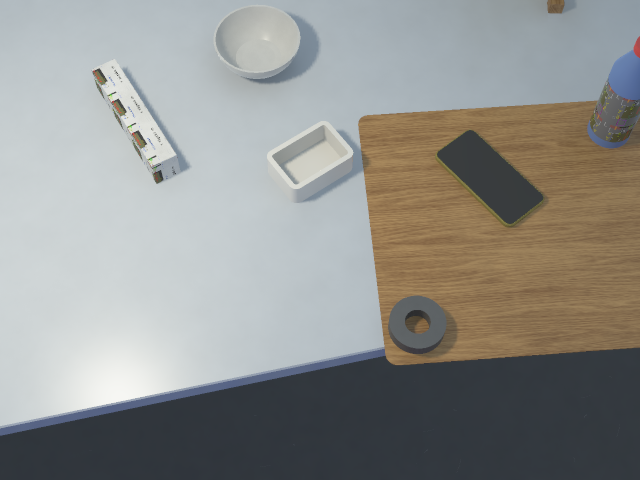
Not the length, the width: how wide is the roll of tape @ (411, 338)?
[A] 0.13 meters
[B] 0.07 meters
B
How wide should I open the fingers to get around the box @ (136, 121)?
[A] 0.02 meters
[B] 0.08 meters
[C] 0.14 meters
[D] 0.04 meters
D
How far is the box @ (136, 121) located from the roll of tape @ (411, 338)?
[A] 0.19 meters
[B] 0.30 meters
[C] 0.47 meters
C
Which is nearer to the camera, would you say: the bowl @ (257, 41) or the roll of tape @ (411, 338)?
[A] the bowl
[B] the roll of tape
B
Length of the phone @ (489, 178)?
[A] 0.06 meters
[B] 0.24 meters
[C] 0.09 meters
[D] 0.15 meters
D
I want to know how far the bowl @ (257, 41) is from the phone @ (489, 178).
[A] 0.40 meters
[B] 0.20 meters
A
